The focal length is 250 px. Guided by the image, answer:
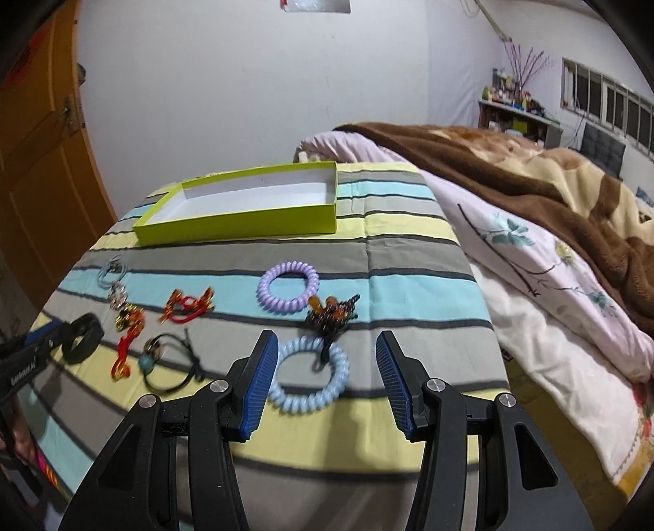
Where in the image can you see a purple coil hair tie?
(288, 292)

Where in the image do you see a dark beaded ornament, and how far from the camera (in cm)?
(331, 315), 16.1 cm

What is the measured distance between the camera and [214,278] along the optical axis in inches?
8.90

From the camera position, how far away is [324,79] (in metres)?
1.09

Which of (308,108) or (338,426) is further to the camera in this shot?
(308,108)

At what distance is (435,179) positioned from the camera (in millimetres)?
454

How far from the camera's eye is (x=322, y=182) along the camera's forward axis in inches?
14.56

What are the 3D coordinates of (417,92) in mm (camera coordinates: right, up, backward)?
(635, 1255, -1314)

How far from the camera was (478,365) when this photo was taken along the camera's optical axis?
0.452 feet

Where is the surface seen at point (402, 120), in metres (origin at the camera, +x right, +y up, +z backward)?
(0.524, 1.046, -1.424)

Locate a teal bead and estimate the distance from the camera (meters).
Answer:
(146, 363), 0.146 meters

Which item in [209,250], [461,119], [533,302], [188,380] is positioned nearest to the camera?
[188,380]

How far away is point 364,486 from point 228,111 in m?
1.41

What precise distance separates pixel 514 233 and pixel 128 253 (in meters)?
0.59

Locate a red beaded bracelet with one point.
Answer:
(188, 306)

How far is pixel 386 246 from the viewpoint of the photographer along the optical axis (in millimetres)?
233

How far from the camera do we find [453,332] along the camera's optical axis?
0.525 ft

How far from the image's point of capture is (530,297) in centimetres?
29.2

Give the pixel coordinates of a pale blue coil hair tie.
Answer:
(311,378)

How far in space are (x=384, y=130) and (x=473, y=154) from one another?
0.874ft

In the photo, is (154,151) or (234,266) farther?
(154,151)

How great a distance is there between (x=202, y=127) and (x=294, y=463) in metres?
1.38
